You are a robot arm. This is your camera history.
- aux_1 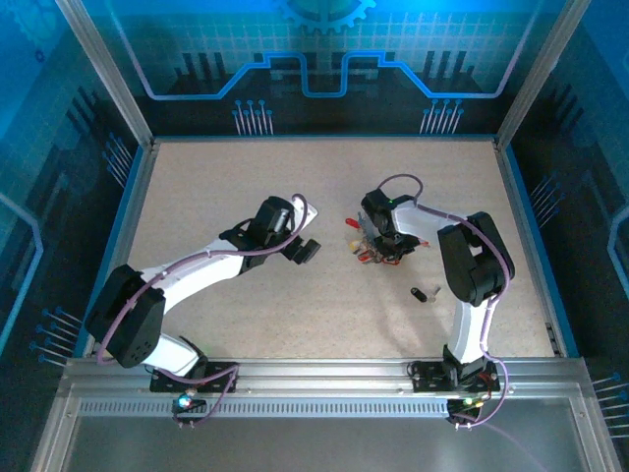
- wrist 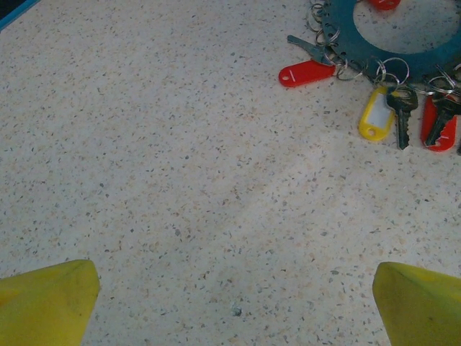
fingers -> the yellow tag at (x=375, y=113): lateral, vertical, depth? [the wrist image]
It's 4.3 in right, 0.6 in up and 6.0 in forward.
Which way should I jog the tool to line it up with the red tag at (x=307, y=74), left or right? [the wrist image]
Right, as far as I can tell.
